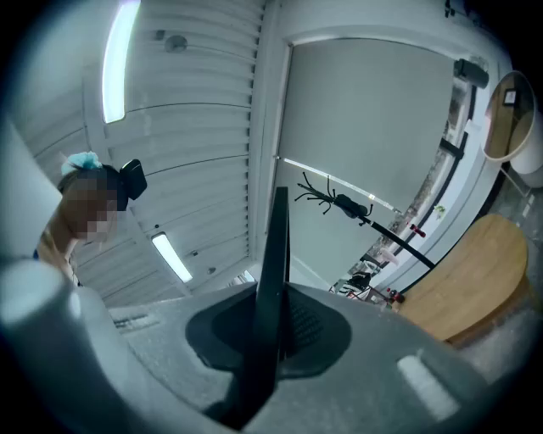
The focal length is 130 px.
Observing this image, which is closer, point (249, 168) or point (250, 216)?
point (249, 168)

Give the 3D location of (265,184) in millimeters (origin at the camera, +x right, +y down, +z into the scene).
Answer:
(-137, -548, 2101)

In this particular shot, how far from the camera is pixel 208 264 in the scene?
2.387 metres

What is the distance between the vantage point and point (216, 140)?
1.448m

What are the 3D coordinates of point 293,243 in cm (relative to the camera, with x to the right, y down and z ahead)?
(38.2, 49.3, 233.0)

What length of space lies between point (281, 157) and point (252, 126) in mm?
624

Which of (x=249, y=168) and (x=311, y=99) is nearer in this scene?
(x=311, y=99)

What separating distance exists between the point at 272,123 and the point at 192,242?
7.220ft

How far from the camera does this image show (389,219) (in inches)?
42.73

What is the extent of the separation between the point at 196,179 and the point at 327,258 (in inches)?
88.07

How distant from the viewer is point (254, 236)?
280.9 cm

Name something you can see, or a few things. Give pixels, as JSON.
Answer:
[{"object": "round wooden table", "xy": [475, 272]}]

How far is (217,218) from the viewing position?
208.4cm

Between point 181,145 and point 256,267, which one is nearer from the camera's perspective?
point 181,145

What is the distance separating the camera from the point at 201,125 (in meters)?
1.211

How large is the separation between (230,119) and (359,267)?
3173 millimetres

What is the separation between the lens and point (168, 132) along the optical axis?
1.005 meters

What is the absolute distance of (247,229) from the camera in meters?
2.784
